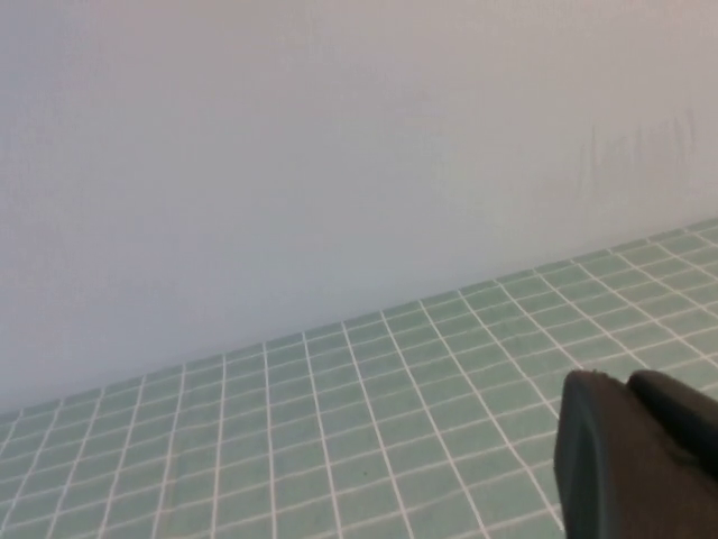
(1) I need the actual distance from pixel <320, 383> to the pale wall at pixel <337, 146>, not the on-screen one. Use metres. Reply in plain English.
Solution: The distance separating pixel <320, 383> and the pale wall at pixel <337, 146> is roughly 0.255 m.
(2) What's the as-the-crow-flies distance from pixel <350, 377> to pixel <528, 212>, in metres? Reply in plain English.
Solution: Measured point to point, pixel <350, 377> and pixel <528, 212> are 0.303 m apart.
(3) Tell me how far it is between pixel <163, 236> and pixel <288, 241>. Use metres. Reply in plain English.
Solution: In the real scene, pixel <163, 236> and pixel <288, 241> are separated by 0.138 m, point to point.
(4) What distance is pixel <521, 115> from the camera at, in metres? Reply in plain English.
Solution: The z-distance from the camera to pixel <521, 115> is 0.761 m.
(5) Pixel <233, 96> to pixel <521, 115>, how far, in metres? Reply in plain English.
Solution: Measured point to point, pixel <233, 96> and pixel <521, 115> are 0.317 m apart.
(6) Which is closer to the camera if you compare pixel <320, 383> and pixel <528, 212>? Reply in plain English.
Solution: Depth-wise, of pixel <320, 383> and pixel <528, 212>, the nearer is pixel <320, 383>.
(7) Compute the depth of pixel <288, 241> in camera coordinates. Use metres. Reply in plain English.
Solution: The camera is separated from pixel <288, 241> by 0.773 m.
